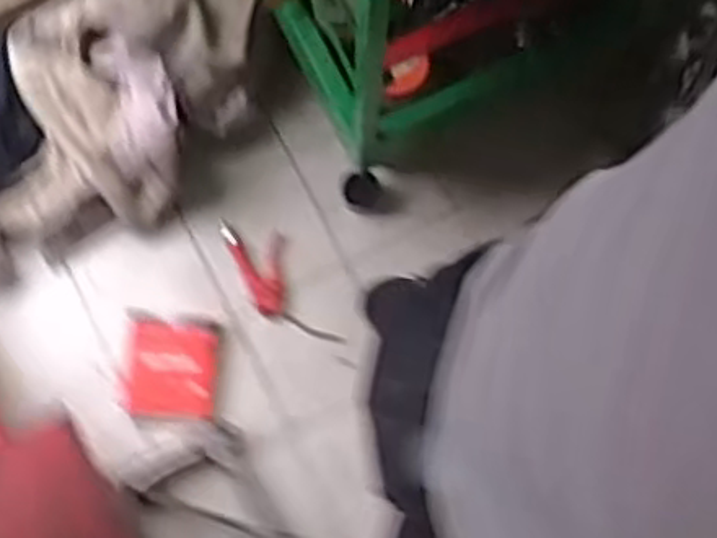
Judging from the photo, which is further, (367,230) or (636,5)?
(367,230)

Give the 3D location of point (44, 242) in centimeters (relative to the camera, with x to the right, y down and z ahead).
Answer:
(-47.7, -4.1, 152.2)

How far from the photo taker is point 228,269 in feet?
5.003

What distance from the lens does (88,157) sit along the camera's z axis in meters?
1.479

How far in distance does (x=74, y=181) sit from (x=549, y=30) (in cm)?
72.2

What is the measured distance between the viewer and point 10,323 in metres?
1.489

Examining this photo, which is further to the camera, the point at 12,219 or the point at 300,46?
the point at 12,219

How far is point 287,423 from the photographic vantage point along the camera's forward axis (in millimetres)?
1495

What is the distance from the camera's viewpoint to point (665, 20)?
4.601 feet

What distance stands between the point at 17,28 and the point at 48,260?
1.192ft

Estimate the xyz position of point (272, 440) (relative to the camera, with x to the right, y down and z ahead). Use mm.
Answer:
(-126, 254, 1491)

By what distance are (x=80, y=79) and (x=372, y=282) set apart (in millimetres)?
530

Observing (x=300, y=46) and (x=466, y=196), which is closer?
(x=300, y=46)

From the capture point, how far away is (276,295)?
1.528 metres

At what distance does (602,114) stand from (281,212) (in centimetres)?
49.4

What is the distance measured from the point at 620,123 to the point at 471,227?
0.264 meters

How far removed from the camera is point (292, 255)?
153.8 cm

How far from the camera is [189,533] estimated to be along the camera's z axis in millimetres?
1433

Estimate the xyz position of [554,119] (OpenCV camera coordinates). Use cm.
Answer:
(28.4, -21.6, 147.1)

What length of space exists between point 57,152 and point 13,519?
538 mm

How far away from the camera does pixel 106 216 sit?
153.7cm
